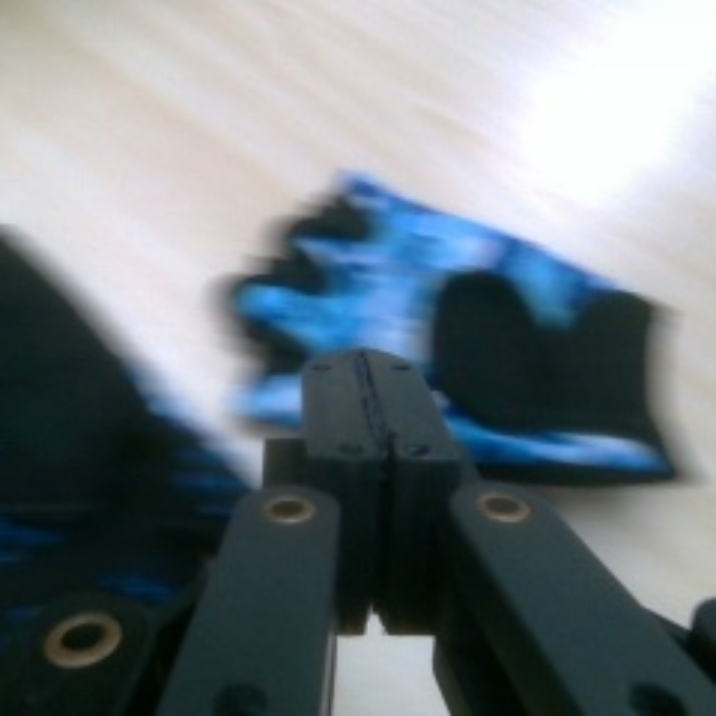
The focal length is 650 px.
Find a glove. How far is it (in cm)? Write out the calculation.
Location: (395, 275)
Opposite edges: (237, 281), (646, 377)
Apparent span = √((646 − 237)² + (377 − 281)²) = 420 px
Real span ≈ 12.4 cm
Distance = focal length × real span ÷ apparent span = 650 × 12.4 ÷ 420 = 19.2 cm
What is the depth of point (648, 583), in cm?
16.5
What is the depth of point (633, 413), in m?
0.182
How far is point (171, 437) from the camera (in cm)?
16.8
